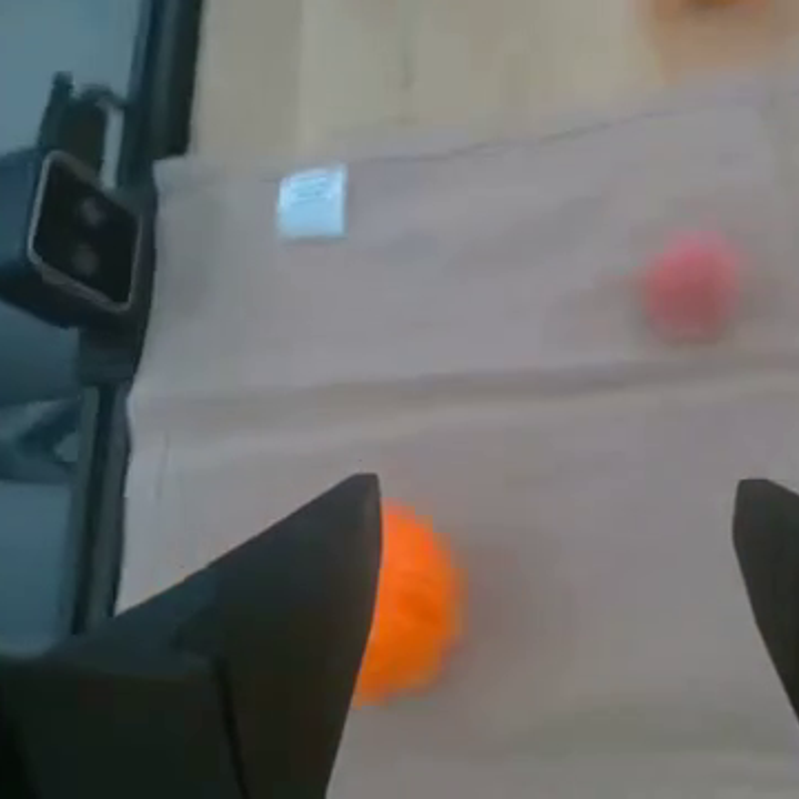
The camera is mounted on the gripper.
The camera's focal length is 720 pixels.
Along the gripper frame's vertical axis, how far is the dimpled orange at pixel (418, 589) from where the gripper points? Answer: 0.056 m down
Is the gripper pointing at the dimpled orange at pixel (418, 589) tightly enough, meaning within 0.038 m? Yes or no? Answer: no
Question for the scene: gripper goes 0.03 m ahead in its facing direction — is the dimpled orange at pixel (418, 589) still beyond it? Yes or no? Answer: yes
